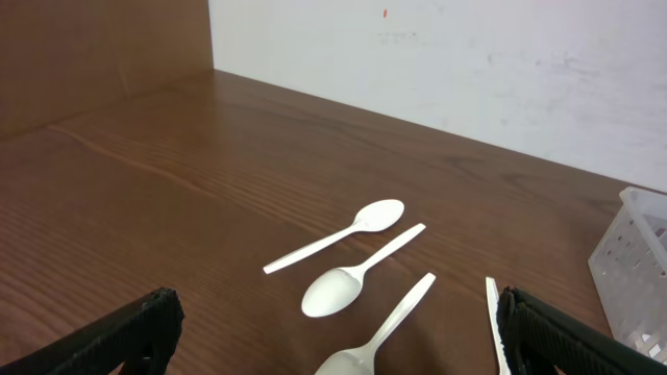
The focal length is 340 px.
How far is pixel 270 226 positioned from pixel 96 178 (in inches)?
8.40

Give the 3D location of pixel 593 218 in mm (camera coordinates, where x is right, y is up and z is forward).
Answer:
(332, -39, 432)

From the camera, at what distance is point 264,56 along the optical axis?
0.664 m

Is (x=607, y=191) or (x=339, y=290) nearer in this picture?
(x=339, y=290)

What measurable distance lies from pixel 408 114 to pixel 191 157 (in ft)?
1.227

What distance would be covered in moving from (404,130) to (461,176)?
14.5cm

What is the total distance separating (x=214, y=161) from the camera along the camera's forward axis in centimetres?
43.5

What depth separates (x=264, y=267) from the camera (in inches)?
12.07

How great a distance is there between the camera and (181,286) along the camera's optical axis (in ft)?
0.917

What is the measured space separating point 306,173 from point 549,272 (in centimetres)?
29.3

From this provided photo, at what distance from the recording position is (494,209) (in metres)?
0.423

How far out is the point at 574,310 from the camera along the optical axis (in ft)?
1.008

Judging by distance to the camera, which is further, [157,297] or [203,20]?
[203,20]

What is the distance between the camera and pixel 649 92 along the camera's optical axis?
0.465 m

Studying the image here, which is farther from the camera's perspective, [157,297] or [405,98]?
[405,98]

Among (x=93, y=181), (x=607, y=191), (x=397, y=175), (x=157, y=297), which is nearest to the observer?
(x=157, y=297)

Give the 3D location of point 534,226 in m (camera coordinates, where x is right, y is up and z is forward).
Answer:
(0.238, -0.046, 0.404)

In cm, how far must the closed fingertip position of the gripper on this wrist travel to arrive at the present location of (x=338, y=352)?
17.6

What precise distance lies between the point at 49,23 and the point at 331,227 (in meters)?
0.456

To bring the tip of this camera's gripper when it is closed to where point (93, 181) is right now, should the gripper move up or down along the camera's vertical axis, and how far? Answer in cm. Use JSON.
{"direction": "up", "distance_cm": 4.1}

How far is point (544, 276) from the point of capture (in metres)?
0.338

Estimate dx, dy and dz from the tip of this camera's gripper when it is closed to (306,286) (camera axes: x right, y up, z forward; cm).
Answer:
(-2.4, -5.2, 20.0)

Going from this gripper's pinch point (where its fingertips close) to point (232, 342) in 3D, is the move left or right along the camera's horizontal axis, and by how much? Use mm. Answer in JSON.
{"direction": "left", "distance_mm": 75}

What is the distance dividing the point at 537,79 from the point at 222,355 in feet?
1.797

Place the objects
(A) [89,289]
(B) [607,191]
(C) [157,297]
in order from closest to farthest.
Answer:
(C) [157,297], (A) [89,289], (B) [607,191]

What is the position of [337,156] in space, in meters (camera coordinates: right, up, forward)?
(0.002, 0.045, 0.481)

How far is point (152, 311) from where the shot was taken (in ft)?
0.274
